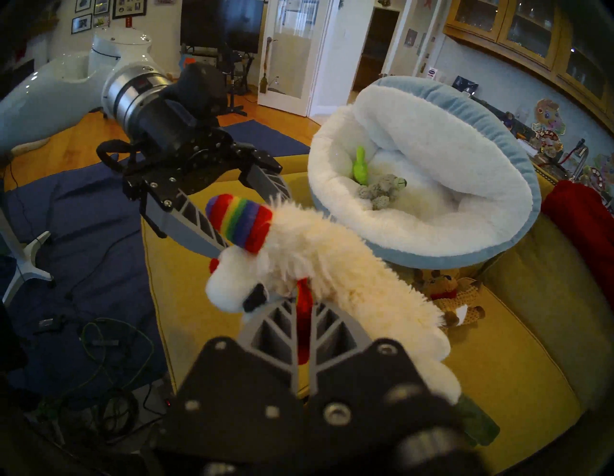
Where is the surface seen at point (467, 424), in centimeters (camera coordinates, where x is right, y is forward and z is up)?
(23.2, 26.0, -26.6)

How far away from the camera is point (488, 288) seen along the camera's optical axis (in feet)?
1.755

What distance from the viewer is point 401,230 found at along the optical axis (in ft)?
1.371

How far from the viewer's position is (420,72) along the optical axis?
5.982 feet

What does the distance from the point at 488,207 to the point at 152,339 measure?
119.2cm

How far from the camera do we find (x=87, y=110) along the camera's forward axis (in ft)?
0.718

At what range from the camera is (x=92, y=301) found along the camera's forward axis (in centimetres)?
94.5

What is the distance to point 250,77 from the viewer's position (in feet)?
12.248

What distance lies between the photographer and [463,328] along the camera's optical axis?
1.413 feet

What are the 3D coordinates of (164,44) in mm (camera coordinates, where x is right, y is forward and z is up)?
(-2375, 3300, 3271)

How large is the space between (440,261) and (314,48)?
3460 mm

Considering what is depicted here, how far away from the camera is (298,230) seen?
100 mm

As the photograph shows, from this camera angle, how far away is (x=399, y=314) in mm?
98

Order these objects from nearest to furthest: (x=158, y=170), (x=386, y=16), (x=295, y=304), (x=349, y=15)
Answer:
1. (x=295, y=304)
2. (x=158, y=170)
3. (x=349, y=15)
4. (x=386, y=16)

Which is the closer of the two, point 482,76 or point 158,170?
point 158,170

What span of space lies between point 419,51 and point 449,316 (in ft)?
7.547

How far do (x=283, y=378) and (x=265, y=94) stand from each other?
399.2 cm

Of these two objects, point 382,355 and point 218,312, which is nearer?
point 382,355

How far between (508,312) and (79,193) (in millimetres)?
2352

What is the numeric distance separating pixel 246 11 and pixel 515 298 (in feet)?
15.210

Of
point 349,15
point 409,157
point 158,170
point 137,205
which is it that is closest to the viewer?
point 158,170

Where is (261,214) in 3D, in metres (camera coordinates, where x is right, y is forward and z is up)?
(-0.018, 0.102, 0.009)

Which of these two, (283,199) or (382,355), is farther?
(283,199)
